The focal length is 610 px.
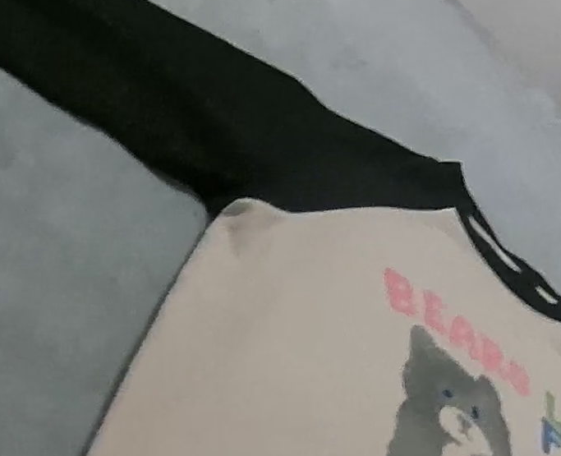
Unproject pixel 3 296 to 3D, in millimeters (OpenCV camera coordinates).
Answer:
(-77, 16, 158)

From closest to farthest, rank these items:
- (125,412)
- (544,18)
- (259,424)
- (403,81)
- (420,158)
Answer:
1. (125,412)
2. (259,424)
3. (420,158)
4. (403,81)
5. (544,18)

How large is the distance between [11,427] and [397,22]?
660 millimetres

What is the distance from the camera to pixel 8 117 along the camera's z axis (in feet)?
0.668

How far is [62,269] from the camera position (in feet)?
0.581

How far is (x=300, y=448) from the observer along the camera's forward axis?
0.181 metres

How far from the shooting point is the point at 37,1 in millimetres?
251

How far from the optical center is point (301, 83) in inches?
14.13

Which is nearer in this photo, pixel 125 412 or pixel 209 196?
pixel 125 412

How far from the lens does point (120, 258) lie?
19.5cm

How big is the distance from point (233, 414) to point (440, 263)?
0.182 m

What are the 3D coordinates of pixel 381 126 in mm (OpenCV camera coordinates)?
(69, -72, 420)

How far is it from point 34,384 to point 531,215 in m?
0.473

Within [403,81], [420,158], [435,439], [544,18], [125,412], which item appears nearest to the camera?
[125,412]

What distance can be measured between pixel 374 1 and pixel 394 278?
0.515 metres

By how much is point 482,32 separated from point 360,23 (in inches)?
27.99

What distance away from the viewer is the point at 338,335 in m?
0.231

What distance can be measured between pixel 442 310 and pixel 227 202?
0.401 feet

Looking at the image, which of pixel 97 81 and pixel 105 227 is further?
pixel 97 81

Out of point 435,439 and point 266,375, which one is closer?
point 266,375

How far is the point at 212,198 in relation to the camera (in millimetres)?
243

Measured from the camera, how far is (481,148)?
0.553 metres

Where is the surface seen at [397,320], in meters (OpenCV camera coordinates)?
(0.051, 0.040, 0.260)
